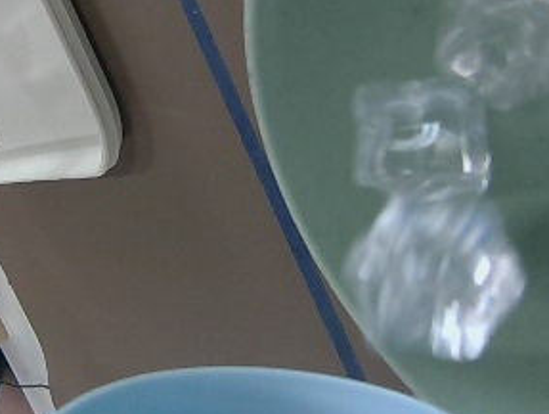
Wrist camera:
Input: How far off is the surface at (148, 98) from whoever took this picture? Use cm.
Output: About 34.1 cm from the camera.
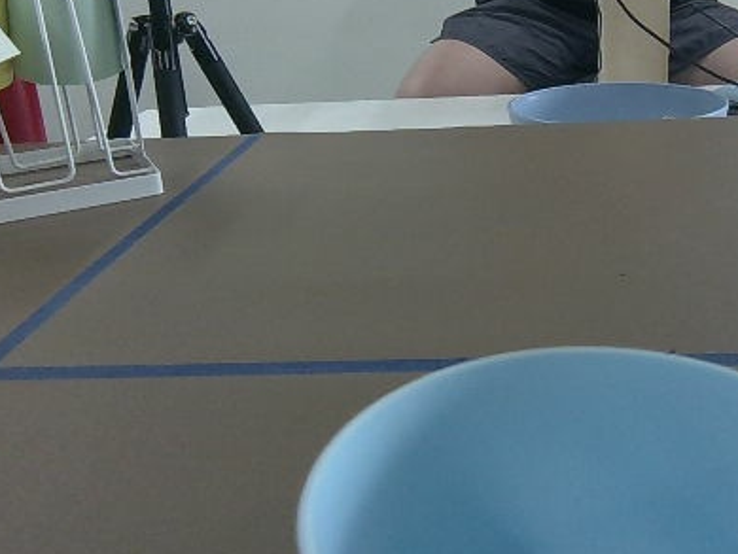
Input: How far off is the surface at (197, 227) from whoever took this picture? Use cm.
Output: About 51.4 cm from the camera.
